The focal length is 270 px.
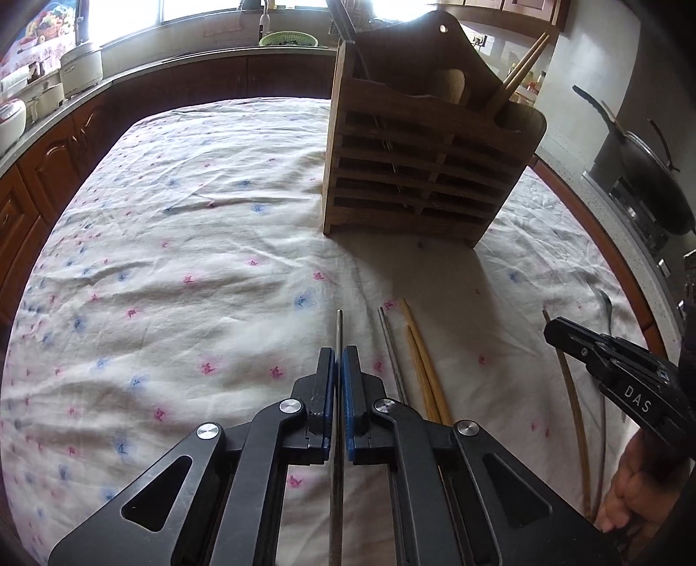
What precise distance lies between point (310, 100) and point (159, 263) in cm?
39.5

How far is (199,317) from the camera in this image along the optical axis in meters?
0.145

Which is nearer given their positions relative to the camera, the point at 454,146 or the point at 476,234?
the point at 454,146

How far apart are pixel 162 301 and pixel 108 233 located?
11.0cm

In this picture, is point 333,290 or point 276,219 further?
point 276,219

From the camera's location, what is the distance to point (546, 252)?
24.3 centimetres

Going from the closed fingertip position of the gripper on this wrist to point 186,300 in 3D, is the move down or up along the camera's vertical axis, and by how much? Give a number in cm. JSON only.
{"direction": "up", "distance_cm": 2.6}

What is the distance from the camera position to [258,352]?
0.140m

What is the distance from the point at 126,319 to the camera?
134 millimetres

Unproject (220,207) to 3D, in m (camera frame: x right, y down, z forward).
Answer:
(-0.095, -0.065, 0.203)

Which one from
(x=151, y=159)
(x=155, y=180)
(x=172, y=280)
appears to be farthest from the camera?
(x=151, y=159)

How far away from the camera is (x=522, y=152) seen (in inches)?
5.49

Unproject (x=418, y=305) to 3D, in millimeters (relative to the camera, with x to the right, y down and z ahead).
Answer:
(56, 13, 173)

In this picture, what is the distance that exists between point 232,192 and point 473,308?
0.720 feet

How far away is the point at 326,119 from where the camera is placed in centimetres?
34.5

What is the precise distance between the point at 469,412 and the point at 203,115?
1.621ft

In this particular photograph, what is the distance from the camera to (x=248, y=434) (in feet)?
0.207

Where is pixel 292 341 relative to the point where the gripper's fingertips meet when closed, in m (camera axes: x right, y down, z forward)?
(-0.023, -0.004, 0.016)

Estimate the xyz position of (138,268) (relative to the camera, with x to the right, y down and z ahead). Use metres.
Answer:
(-0.142, -0.012, 0.157)

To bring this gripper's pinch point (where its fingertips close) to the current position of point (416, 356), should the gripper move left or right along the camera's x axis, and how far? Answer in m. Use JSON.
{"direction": "right", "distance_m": 0.048}

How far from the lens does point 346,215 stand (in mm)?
190

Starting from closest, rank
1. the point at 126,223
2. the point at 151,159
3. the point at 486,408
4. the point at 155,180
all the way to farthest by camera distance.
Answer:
the point at 486,408 < the point at 126,223 < the point at 155,180 < the point at 151,159

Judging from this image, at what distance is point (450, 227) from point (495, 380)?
4.91 inches

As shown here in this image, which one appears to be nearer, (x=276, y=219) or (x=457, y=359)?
(x=457, y=359)

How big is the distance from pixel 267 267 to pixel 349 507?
15.0 cm

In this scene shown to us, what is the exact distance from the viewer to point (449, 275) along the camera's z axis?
0.638ft

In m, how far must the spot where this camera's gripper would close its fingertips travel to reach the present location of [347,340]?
0.023
